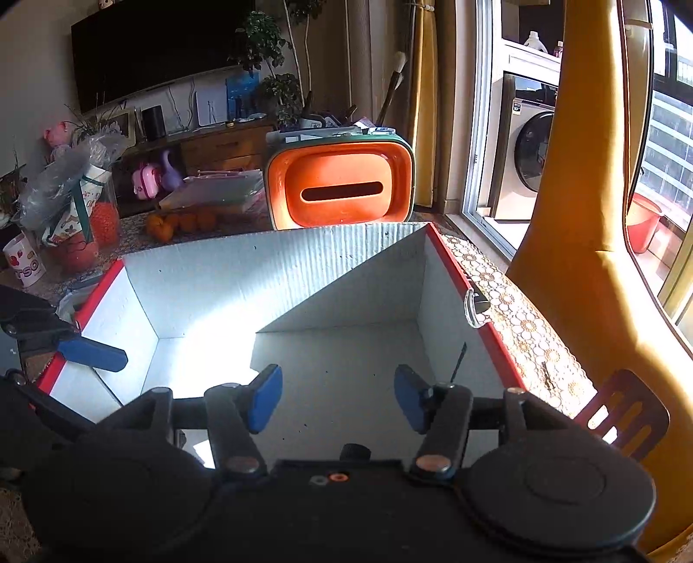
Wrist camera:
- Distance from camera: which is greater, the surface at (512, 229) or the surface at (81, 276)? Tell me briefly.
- The surface at (512, 229) is the farther one.
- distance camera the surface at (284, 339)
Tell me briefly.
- 1.0 feet.
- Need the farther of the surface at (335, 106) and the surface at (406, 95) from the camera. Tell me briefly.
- That would be the surface at (335, 106).
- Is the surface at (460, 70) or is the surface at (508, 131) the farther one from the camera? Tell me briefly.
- The more distant is the surface at (508, 131).
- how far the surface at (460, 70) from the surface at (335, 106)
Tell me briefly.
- They're about 2.4 feet apart.
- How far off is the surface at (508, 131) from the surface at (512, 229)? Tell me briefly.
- Looks like 1.7 feet.
